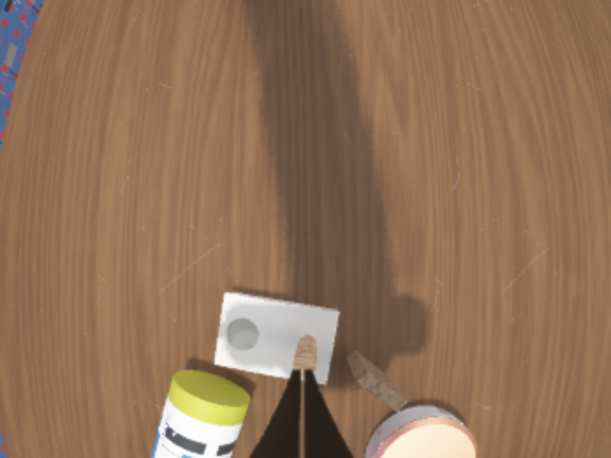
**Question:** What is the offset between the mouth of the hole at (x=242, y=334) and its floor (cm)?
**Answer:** Approx. 0.9cm.

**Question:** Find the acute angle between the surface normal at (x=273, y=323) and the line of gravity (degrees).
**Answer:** Approx. 0°.

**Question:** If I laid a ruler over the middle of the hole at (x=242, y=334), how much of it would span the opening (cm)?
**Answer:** Approx. 2.3cm.

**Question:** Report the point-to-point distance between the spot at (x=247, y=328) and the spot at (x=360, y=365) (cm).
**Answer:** Approx. 8.4cm.

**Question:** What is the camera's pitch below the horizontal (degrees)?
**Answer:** Approx. 82°.

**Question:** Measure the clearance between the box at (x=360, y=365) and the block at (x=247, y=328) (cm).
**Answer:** Approx. 1.3cm.

